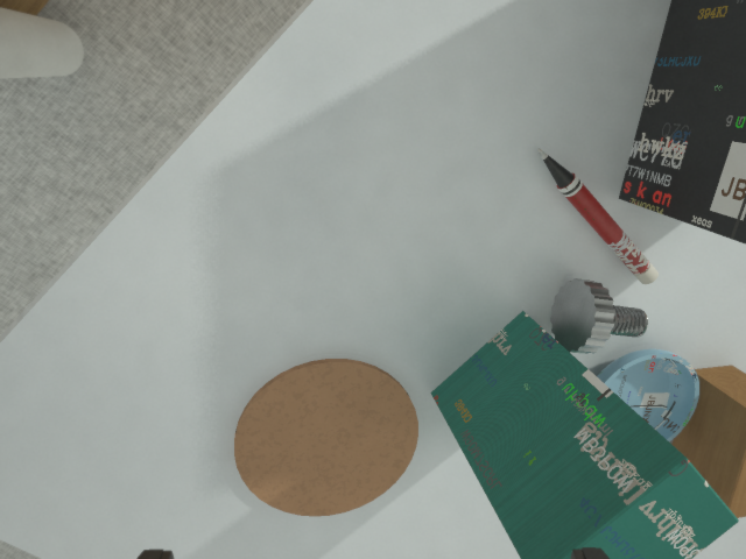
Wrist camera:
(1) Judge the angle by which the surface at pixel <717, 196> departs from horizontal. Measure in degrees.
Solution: 90
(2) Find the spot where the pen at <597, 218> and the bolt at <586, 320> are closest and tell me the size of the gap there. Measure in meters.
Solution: 0.016
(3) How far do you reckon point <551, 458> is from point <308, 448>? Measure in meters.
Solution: 0.134
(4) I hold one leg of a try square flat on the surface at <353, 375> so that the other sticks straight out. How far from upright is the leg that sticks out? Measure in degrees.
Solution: 0
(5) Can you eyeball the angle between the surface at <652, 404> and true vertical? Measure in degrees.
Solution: 90
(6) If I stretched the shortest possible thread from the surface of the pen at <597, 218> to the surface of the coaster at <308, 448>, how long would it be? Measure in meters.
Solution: 0.130
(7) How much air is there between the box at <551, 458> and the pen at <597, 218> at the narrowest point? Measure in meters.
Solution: 0.055
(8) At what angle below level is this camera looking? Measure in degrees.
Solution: 66
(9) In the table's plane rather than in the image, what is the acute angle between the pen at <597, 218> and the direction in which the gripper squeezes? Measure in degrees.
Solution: 44
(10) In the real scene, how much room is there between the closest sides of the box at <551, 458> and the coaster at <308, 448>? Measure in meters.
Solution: 0.012
